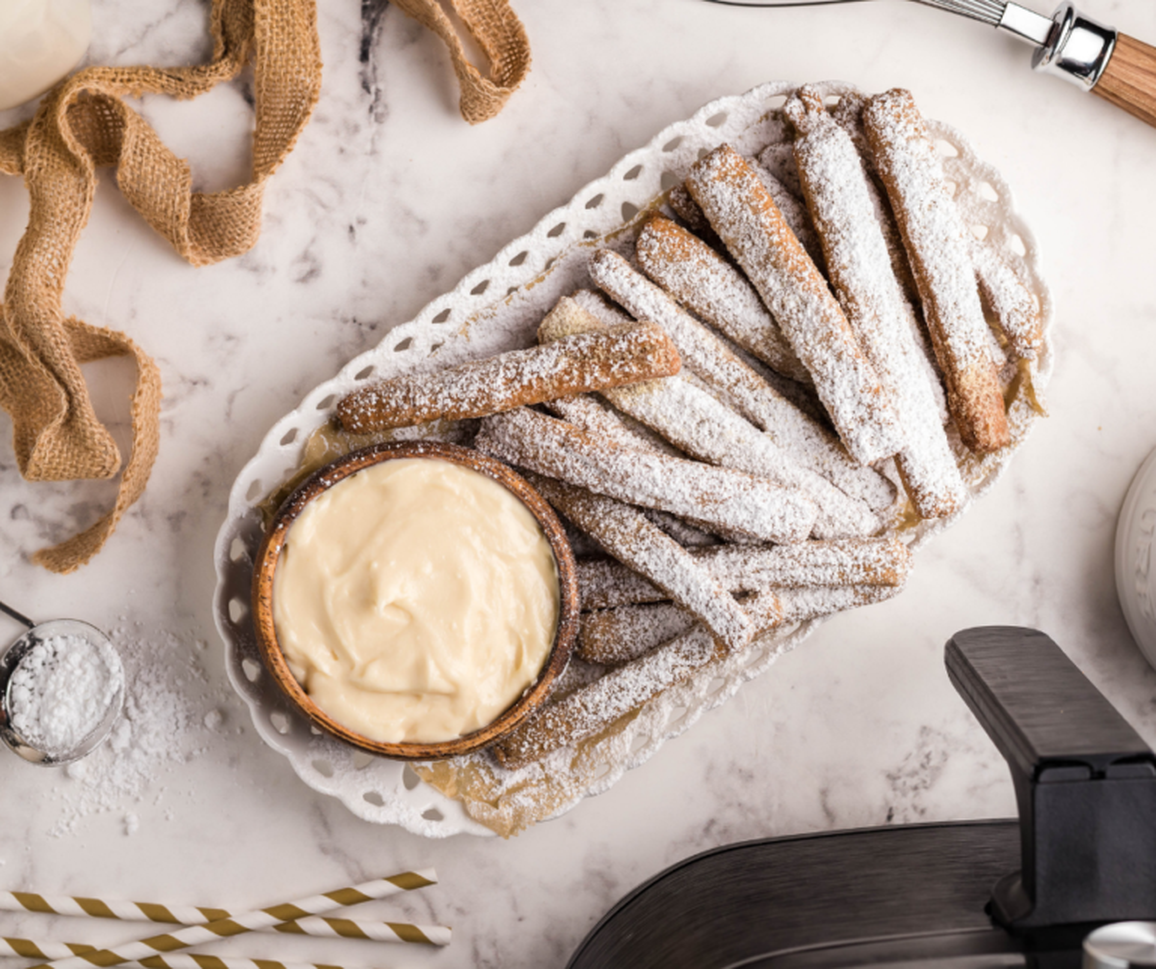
how big is the funnel cake fry at <873, 298> lengthwise
Options: 25.1 cm | 13.2 cm
13.2 cm
the funnel cake fry at <873, 298>, width
I need it in centimetres.
1.8 cm
Can you tell whether the powdered sugar in scoop at <63, 691> is broader than 2.6 cm?
Options: No | Yes
Yes
Please check if the wooden dipping bowl at <352, 468>'s width goes beyond 6 cm.
Options: No | Yes
Yes
